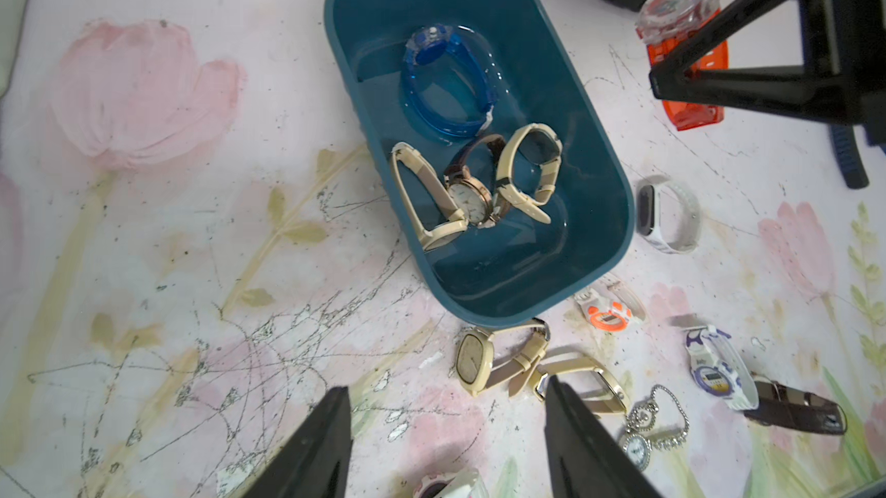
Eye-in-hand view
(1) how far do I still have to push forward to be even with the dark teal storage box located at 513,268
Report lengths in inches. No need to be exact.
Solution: roughly 6in
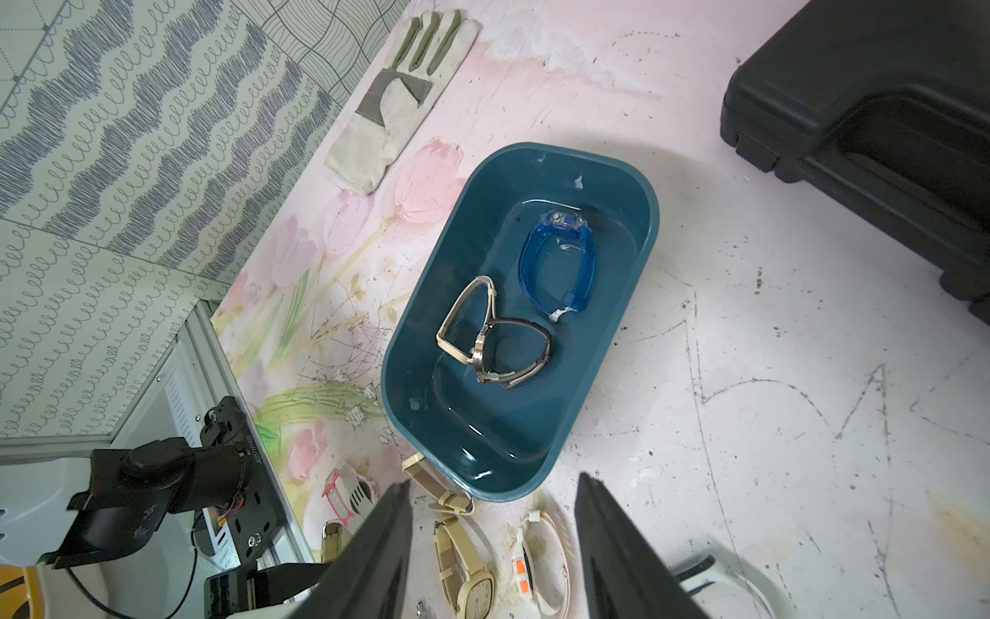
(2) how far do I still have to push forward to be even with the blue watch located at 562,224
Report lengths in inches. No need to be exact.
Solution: roughly 9in
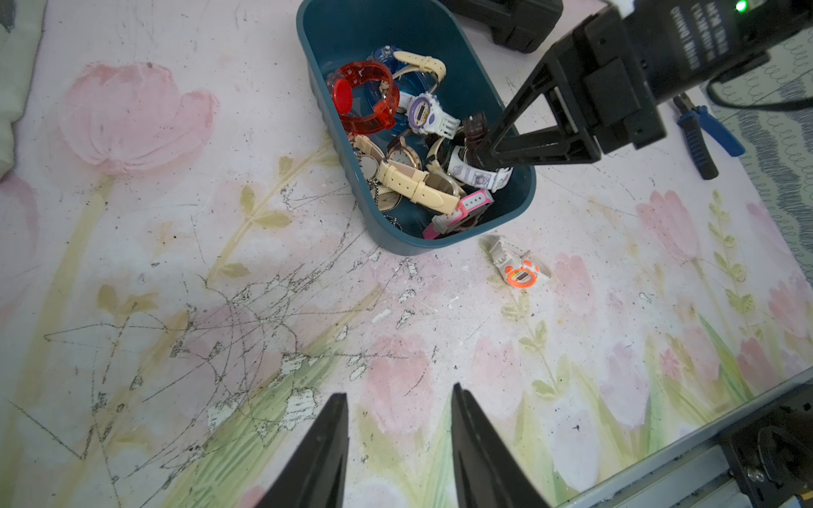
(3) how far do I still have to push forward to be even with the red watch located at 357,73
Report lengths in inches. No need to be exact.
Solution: roughly 10in
